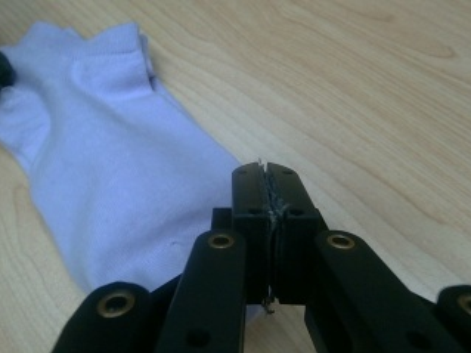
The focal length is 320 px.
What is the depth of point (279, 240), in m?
0.079
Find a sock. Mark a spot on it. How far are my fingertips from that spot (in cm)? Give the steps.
Where the fingertips would meet: pixel (255, 195), depth ≈ 11.2 cm
Sock: pixel (127, 169), depth ≈ 12.9 cm
Ahead = object depth - fingertip depth = 12.9 - 11.2 = 1.7 cm
Right of the fingertips ≈ -5.0 cm
Down from the fingertips ≈ -1.0 cm
Distance = √(ahead² + right² + down²) = √(1.7² + (-5.0)² + (-1.0)²) = 5.4 cm
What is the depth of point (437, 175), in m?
0.149
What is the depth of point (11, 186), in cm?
15.3
